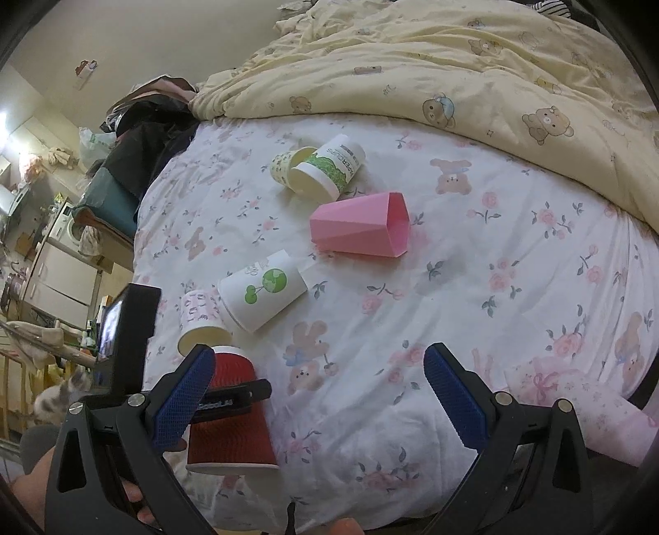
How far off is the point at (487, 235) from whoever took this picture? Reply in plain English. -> Its depth is about 20.8 centimeters.
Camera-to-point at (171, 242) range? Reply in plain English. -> Roughly 45.9 centimeters.
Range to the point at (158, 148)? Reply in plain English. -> Depth: 80.5 centimeters.
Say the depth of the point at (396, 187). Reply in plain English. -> Looks like 28.3 centimeters.
